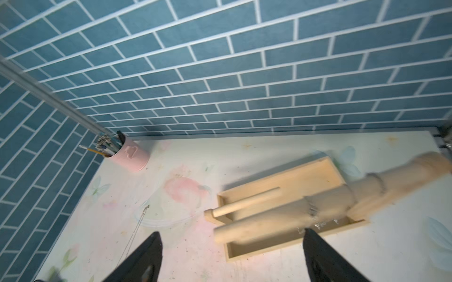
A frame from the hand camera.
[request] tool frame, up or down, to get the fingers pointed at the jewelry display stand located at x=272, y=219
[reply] Down.
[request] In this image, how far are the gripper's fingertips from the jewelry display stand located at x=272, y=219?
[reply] Approx. 10.0 cm.
